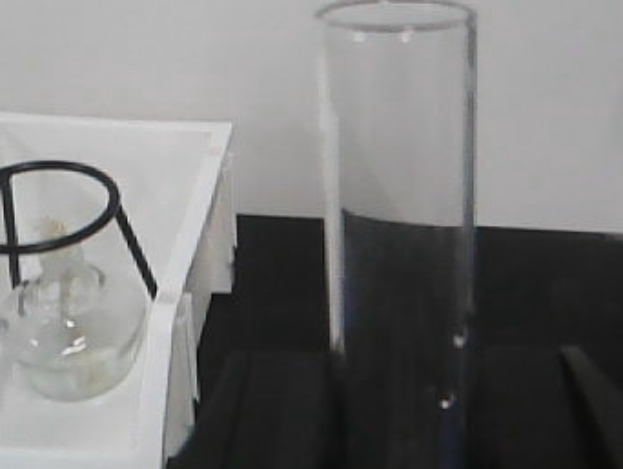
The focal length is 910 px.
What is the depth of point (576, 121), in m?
0.638
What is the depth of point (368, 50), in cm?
10.1
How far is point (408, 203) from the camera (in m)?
0.102
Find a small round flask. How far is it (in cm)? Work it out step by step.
Location: (70, 322)
Opposite edges: (21, 285), (128, 369)
Apparent size = sqrt((128 - 21)^2 + (369 - 285)^2) = 136 px
True size: about 7.5 cm
Distance = focal length * true size / apparent size = 910 * 7.5 / 136 = 50.2 cm
